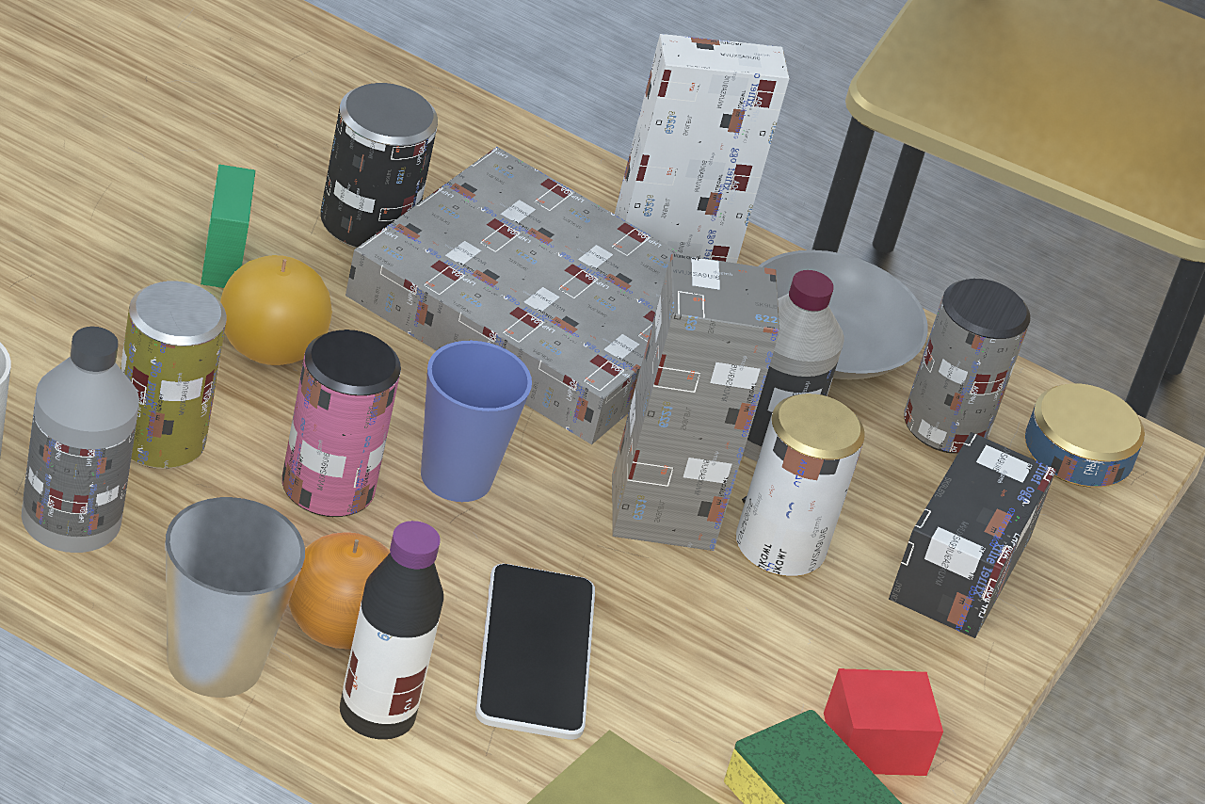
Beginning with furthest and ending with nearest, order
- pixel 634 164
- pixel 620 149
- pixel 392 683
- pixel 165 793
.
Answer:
1. pixel 620 149
2. pixel 165 793
3. pixel 634 164
4. pixel 392 683

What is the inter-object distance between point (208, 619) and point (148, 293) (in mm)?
271

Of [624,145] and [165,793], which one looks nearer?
[165,793]

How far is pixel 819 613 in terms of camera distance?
2.469m

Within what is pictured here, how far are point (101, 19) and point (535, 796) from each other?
2.829ft

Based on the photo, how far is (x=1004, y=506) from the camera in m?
2.485

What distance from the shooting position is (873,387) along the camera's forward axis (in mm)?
2667

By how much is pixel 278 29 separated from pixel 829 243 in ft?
3.720

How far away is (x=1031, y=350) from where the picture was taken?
13.881 ft

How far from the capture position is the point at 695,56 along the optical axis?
2.611 m

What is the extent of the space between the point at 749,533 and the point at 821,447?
101 millimetres

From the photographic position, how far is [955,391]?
2584 millimetres

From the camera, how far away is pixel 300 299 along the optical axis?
98.72 inches

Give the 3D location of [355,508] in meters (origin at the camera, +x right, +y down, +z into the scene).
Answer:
(-0.171, 0.074, 2.443)

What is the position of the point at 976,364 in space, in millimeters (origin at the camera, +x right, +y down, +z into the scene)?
(272, -27, 2565)

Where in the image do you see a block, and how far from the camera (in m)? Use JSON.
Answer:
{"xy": [886, 719], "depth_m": 2.339}

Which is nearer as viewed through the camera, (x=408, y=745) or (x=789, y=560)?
(x=408, y=745)

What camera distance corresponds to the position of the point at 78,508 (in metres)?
2.343
